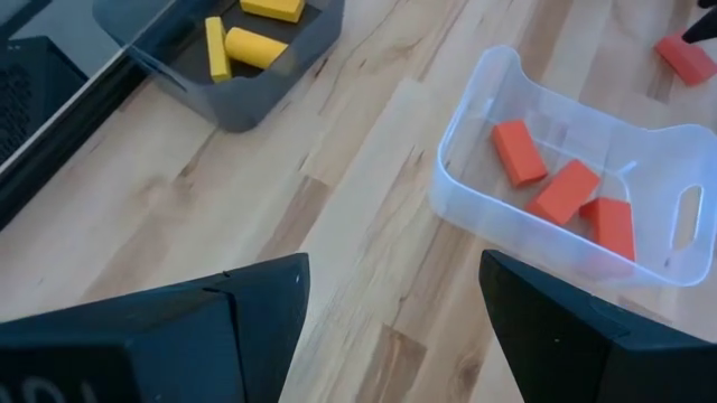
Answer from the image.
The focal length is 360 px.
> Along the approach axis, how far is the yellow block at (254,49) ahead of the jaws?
28.1 cm
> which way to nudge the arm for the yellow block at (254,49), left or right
Left
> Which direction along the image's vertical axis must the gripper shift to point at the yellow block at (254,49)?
Up
